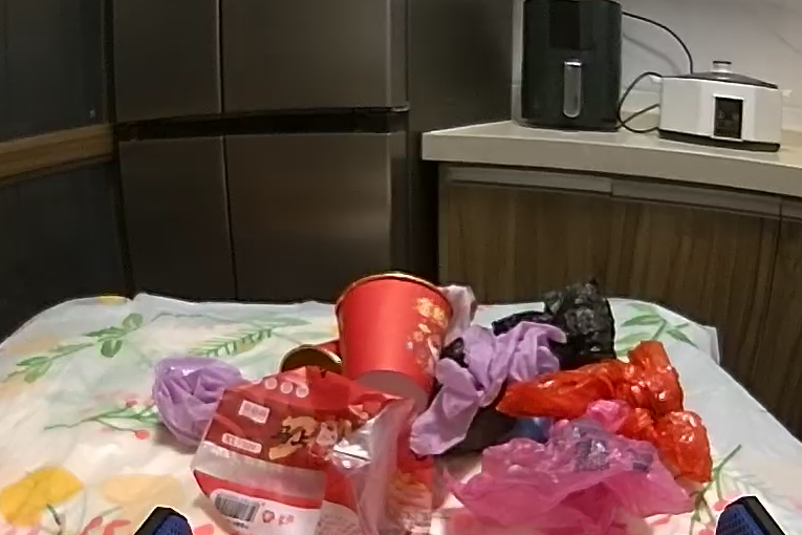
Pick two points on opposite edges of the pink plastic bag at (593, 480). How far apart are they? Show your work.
True size ≈ 9.2 cm
Edges: (492, 523), (656, 454)
Size in pixels = √((656 − 492)² + (523 − 454)²) = 178 px
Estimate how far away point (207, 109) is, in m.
1.108
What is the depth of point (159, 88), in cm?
113.5
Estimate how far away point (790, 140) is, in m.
1.308
